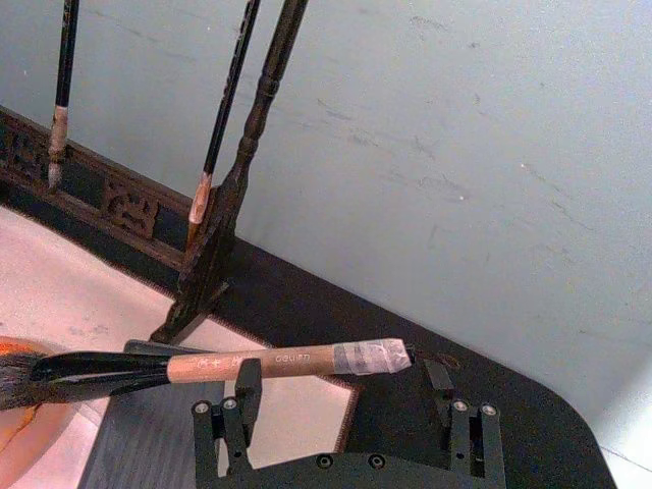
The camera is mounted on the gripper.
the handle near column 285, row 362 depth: 18.3 centimetres
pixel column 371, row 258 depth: 46.6 centimetres
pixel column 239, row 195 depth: 28.3 centimetres
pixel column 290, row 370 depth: 18.3 centimetres
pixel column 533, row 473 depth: 33.0 centimetres
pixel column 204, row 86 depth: 44.9 centimetres
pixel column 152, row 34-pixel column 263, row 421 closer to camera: Pixel column 263, row 421
